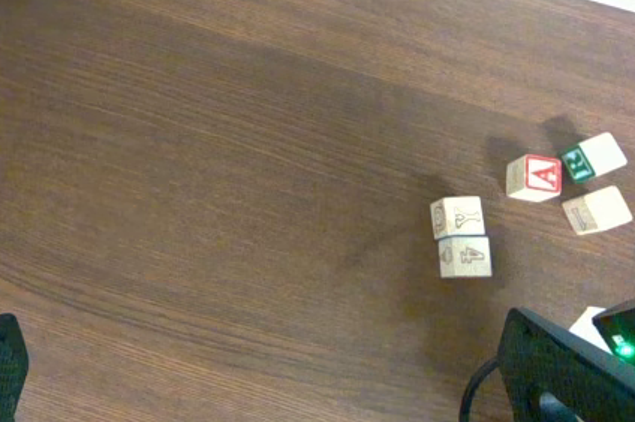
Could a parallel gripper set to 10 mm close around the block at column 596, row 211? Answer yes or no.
No
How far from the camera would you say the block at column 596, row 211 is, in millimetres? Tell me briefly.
389 mm, roughly.
